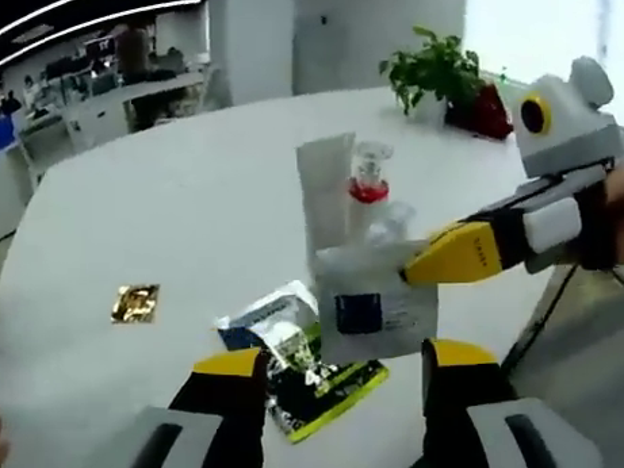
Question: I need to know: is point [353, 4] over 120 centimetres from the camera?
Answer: Yes

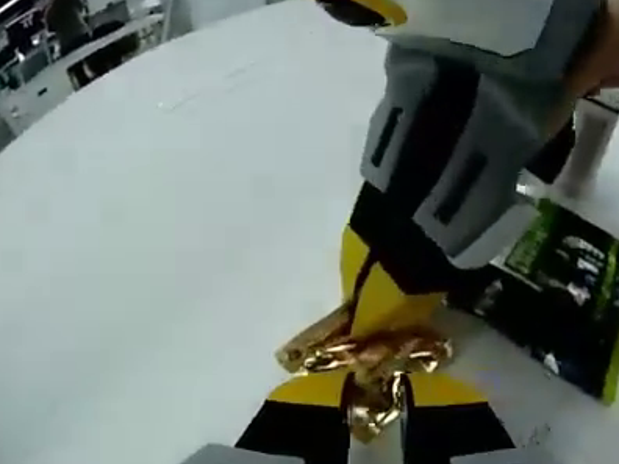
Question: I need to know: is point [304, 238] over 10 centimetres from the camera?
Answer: Yes

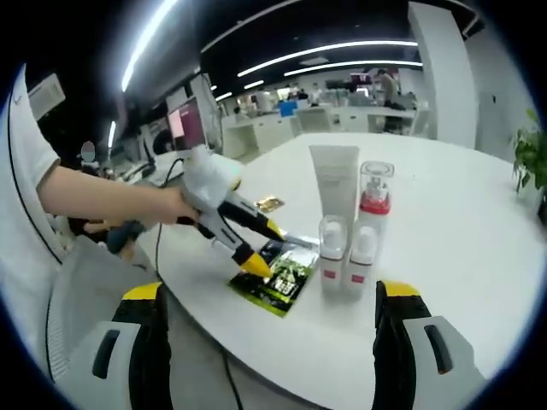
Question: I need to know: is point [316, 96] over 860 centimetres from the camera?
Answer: No

